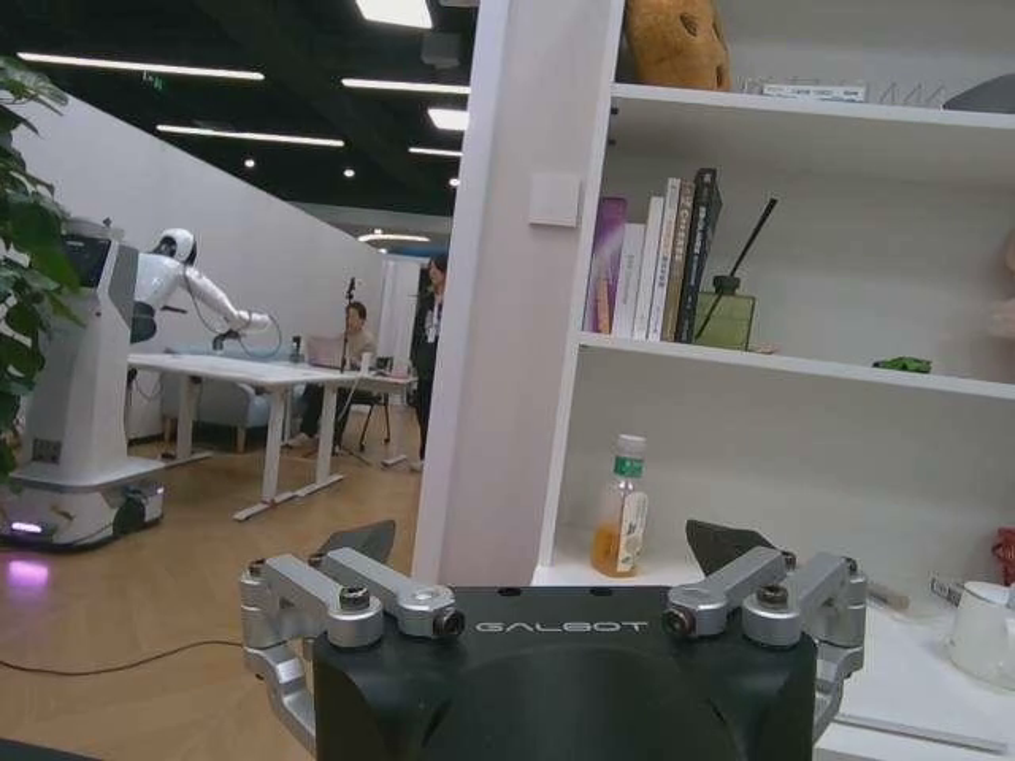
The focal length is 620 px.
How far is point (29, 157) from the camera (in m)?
3.362
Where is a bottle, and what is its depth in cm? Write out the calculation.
Position in the image: (619, 538)
Opposite edges: (599, 502), (646, 510)
Apparent size = √((646 − 599)² + (510 − 502)²) = 48 px
True size ≈ 6.8 cm
Depth = focal length × true size ÷ apparent size = 620 × 6.8 ÷ 48 = 87.8 cm
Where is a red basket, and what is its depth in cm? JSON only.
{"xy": [1006, 535], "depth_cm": 98.1}
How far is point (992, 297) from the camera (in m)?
1.019
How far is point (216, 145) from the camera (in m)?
6.782
